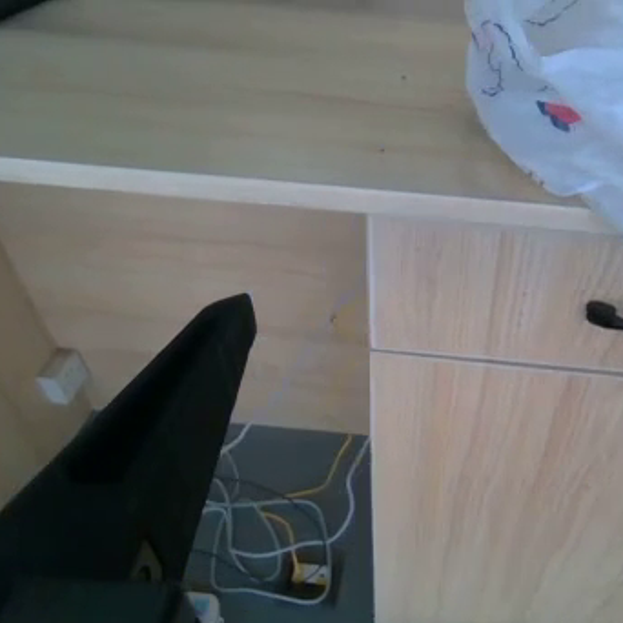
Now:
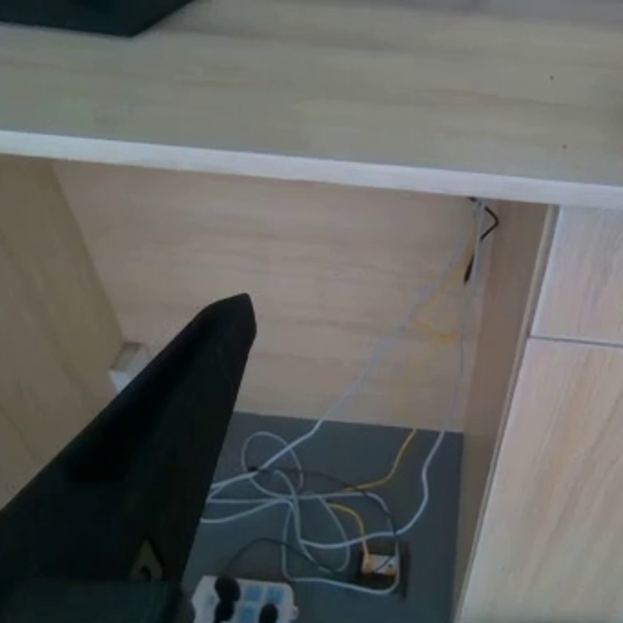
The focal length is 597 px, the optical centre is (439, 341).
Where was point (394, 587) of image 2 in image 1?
[323, 597]
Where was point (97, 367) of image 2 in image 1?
[23, 374]
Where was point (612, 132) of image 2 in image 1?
[442, 135]
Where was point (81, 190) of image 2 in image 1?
out of view
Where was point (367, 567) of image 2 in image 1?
[297, 577]
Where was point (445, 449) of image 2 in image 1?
hidden
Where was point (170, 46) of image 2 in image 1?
[6, 47]
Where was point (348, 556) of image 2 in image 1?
[279, 565]
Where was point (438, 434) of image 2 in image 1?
hidden
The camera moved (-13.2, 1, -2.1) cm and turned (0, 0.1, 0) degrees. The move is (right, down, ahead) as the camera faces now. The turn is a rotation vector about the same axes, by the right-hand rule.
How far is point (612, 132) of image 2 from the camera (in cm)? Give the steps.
Match in image 1: (442, 135)
Lens distortion: small
Corrected for the turn = (442, 135) rotated by (0, -0.1, 0) degrees = (441, 135)
Shift in x = 441 - 612 = -171 px
Pixels from centre = 441 - 439 = 2 px
Depth = (focal length × move right - pixels from centre × move ahead) / shift = (597 × (-13.2) - 2 × (-2.1)) / (-171) = (-7880.4 - (-4.2)) / (-171) = -7876.2 / (-171) = 46.1 cm
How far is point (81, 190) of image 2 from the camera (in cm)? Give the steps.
Match in image 1: out of view, so can't triangulate
Depth ≈ 91.6 cm
